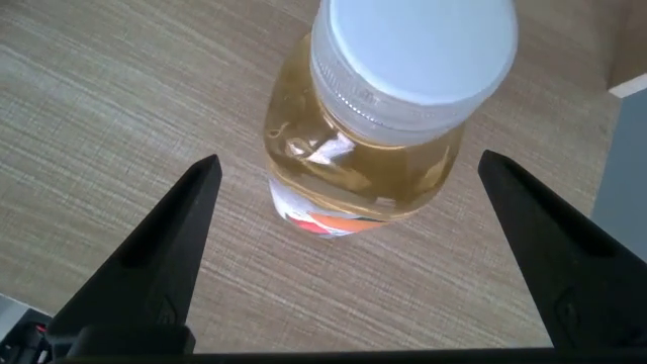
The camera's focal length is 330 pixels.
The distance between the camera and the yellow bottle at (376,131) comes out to 2.8 inches.
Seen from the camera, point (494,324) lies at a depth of 9.3 inches.
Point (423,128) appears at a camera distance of 2.6 inches.
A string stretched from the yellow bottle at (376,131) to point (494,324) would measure 9.1 inches.
